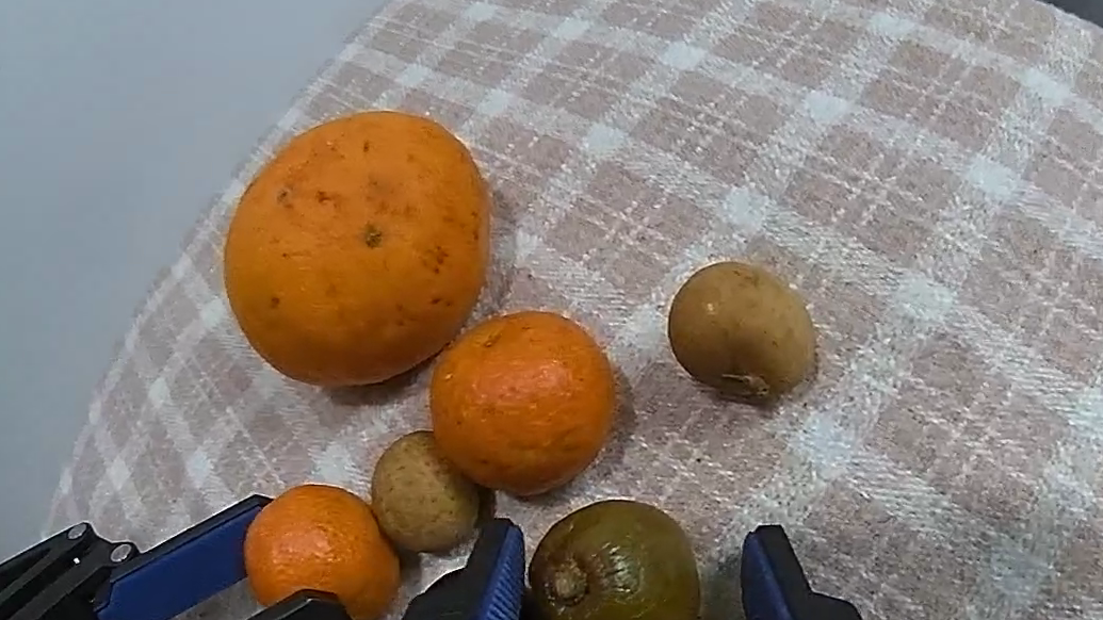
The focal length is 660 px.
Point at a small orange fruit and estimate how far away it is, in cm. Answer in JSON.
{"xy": [523, 396], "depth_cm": 12.4}
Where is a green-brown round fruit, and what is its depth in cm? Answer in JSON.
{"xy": [612, 578], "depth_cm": 11.0}
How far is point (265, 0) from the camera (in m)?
0.217
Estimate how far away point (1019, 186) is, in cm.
13.3
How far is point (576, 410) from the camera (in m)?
0.126
